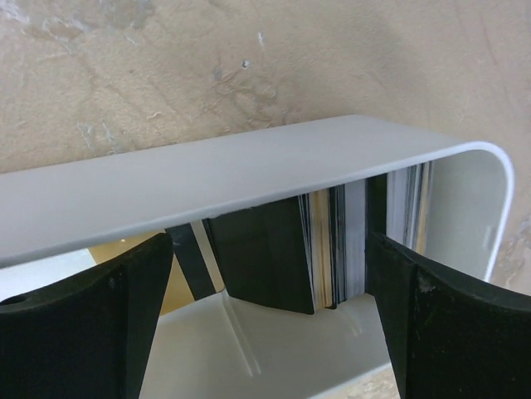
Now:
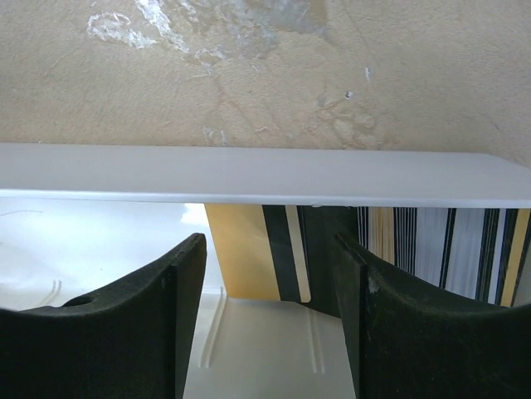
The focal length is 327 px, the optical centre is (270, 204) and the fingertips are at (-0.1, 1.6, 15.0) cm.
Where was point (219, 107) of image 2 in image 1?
[93, 94]
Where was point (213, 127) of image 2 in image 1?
[91, 121]
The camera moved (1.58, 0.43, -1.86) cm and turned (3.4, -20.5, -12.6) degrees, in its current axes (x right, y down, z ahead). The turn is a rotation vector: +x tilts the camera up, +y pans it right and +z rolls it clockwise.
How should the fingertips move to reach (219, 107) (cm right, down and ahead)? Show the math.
Match in image 1: (93, 94)
Lens distortion: small
Without the rotation = (93, 94) rotated by (-3.4, 20.5, 12.6) degrees = (247, 105)
Disparity in x = 247 - 219 = 28 px
Pixels from centre = 247 - 270 = -23 px
Depth = (focal length * move right - pixels from centre * move ahead) / disparity = (327 * 1.58 - (-23) * (-1.86)) / 28 = (516.66 - 42.78) / 28 = 473.88 / 28 = 16.9 cm
Right of the camera = (x - centre x) * depth / focal length = (219 - 270) * 16.9 / 327 = -2.6 cm
Down from the camera = (y - centre y) * depth / focal length = (107 - 204) * 16.9 / 327 = -5.0 cm
Offset = (right, down, depth) - fingertips = (-2.6, -5.0, 16.9) - (-0.1, 1.6, 15.0) = (-2.5, -6.6, 1.9) cm
Would closing now pinch that exact spot? no
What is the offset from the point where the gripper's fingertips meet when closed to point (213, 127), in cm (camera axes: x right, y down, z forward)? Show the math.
Match in image 1: (91, 121)
Lens distortion: small
Without the rotation = (91, 121) rotated by (-3.4, 20.5, 12.6) degrees = (240, 128)
Disparity in x = 240 - 213 = 27 px
Pixels from centre = 240 - 270 = -30 px
Depth = (focal length * move right - pixels from centre * move ahead) / disparity = (327 * 1.58 - (-30) * (-1.86)) / 27 = (516.66 - 55.8) / 27 = 460.86 / 27 = 17.1 cm
Right of the camera = (x - centre x) * depth / focal length = (213 - 270) * 17.1 / 327 = -3.0 cm
Down from the camera = (y - centre y) * depth / focal length = (127 - 204) * 17.1 / 327 = -4.0 cm
Offset = (right, down, depth) - fingertips = (-3.0, -4.0, 17.1) - (-0.1, 1.6, 15.0) = (-2.9, -5.6, 2.1) cm
Would closing now pinch that exact spot? no
